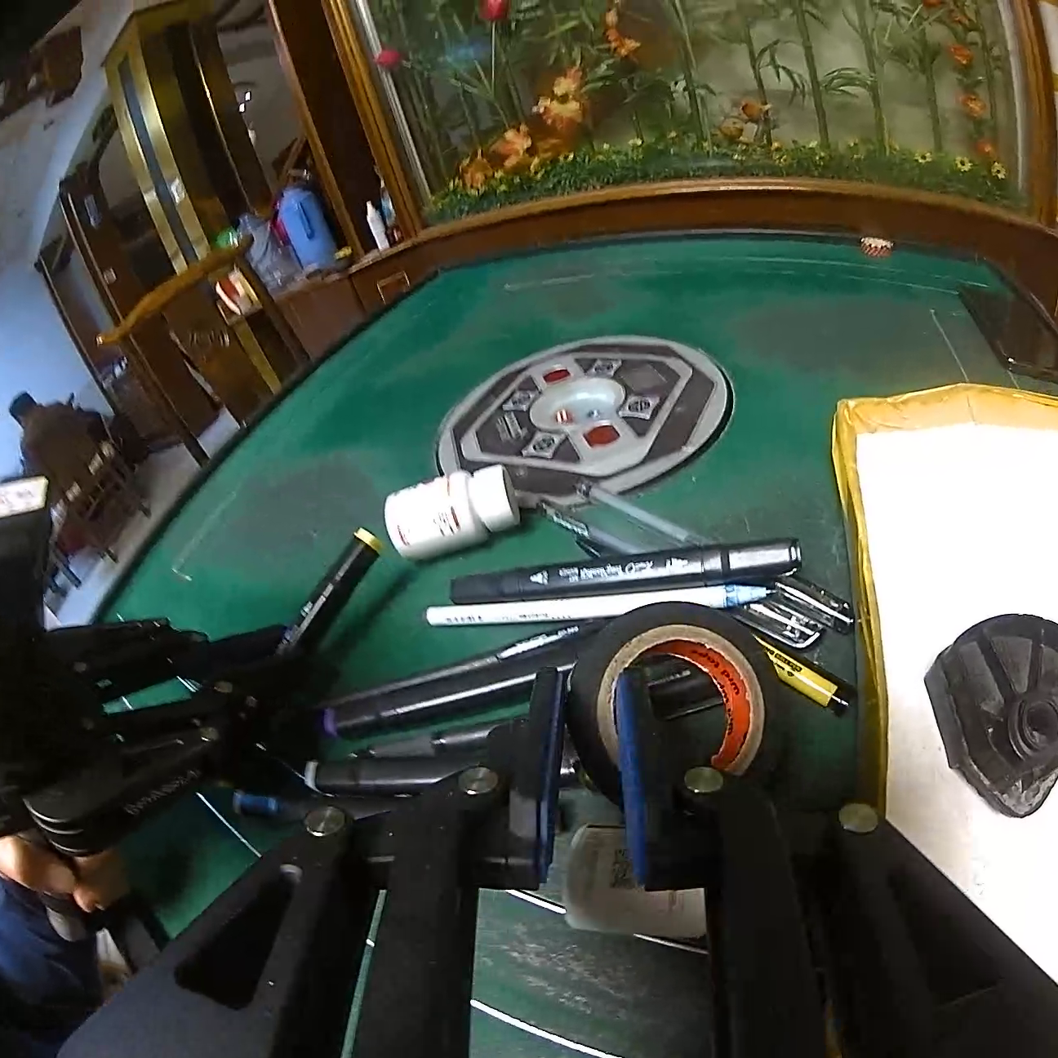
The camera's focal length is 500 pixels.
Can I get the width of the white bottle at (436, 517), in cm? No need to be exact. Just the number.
4
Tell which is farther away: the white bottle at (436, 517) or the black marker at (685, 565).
white bottle
